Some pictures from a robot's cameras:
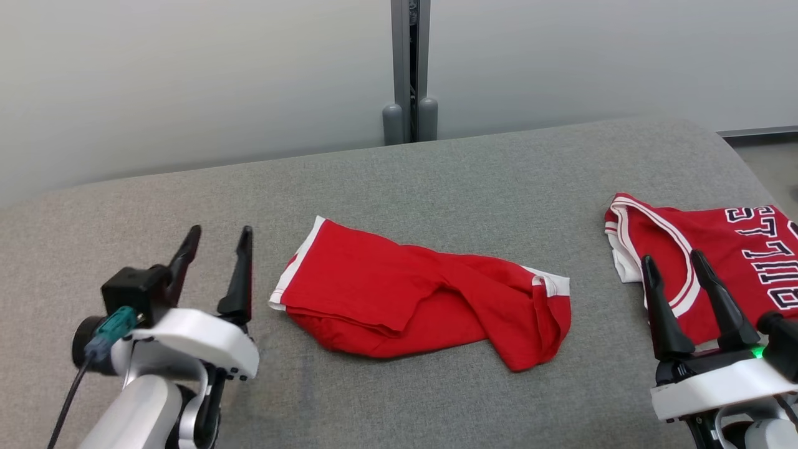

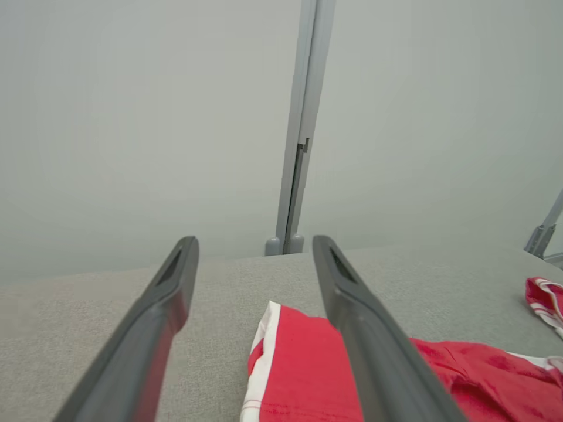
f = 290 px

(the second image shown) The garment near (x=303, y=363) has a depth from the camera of 0.242 metres.
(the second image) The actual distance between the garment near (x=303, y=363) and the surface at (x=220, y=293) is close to 0.164 metres.
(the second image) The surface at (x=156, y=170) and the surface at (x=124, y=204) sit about 0.105 metres from each other.
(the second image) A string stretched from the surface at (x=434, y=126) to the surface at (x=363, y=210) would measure 0.282 metres.
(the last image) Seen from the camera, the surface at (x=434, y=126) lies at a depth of 0.779 metres.
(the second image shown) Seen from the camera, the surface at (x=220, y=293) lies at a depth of 0.370 metres.
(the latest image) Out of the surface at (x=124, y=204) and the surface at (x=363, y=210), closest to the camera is the surface at (x=124, y=204).
